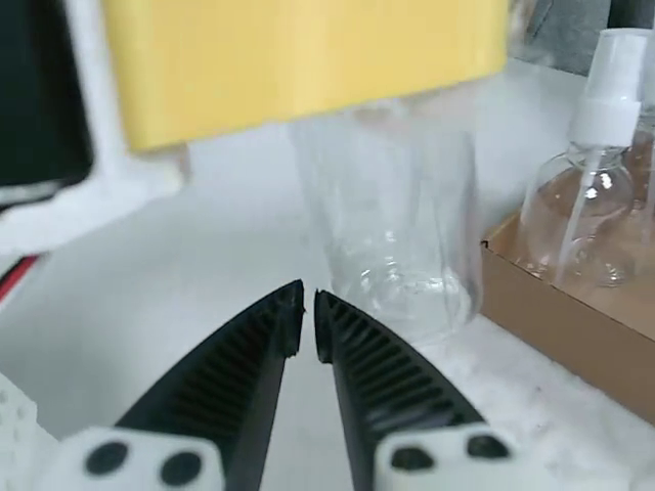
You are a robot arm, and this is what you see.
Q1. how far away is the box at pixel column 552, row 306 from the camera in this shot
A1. 250 mm

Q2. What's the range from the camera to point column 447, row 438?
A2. 78 mm

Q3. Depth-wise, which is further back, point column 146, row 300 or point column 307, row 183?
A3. point column 307, row 183

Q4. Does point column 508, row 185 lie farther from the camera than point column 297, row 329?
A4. yes

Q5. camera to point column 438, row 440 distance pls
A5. 78 mm

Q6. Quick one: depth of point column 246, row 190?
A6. 397 mm

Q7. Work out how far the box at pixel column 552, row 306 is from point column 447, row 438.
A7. 197 mm

